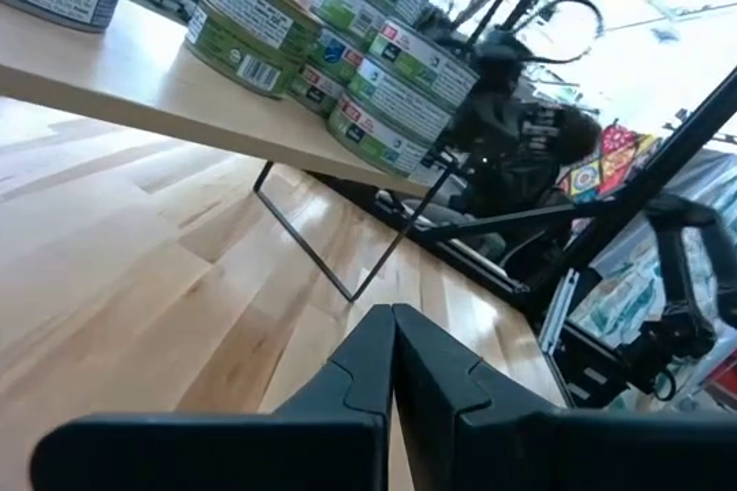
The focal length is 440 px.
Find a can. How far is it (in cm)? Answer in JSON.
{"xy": [389, 149], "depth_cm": 33.1}
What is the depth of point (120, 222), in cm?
35.6
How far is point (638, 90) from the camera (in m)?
3.521
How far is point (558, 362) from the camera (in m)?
0.798
